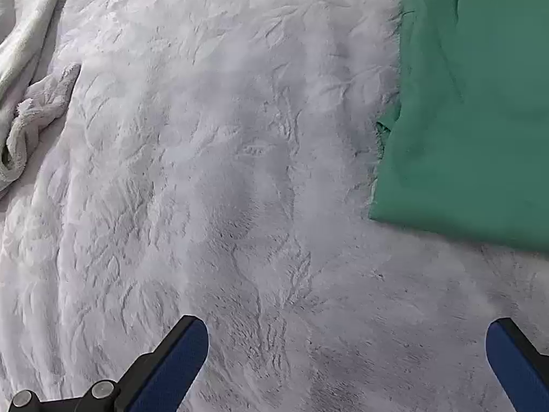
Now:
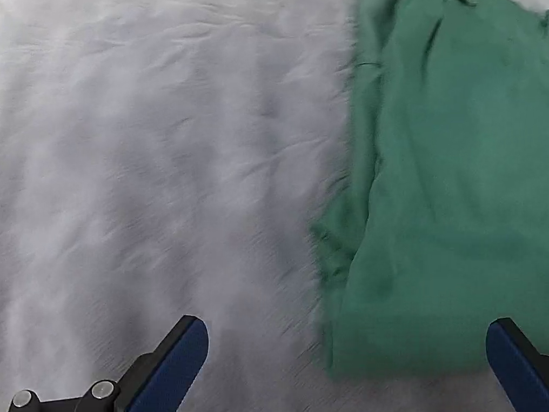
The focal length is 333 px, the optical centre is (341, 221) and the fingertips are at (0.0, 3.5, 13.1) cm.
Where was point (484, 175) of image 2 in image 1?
[520, 83]
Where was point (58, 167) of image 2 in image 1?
[192, 106]
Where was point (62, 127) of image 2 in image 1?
[195, 84]
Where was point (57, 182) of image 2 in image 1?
[192, 115]
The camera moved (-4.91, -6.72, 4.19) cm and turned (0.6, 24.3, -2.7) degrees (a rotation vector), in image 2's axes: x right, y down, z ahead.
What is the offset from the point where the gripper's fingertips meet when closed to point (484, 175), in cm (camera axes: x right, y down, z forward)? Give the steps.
Match in image 1: (520, 83)
Lens distortion: too large to triangulate
Depth by eye ≈ 18.3 cm
Right of the camera ≈ 8.4 cm
Down from the camera ≈ -2.7 cm
From the fingertips = (right, down, depth) − fingertips = (8.4, -2.7, 18.3) − (0.0, 3.5, 13.1) = (8.4, -6.2, 5.2) cm
Between the fingers? no
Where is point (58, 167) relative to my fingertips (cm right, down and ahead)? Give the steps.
Match in image 1: (192, 106)
Lens distortion: too large to triangulate
Depth by eye ≈ 11.6 cm
Right of the camera ≈ -13.8 cm
Down from the camera ≈ -2.6 cm
From the fingertips = (right, down, depth) − fingertips = (-13.8, -2.6, 11.6) − (0.0, 3.5, 13.1) = (-13.8, -6.1, -1.5) cm
Between the fingers? no
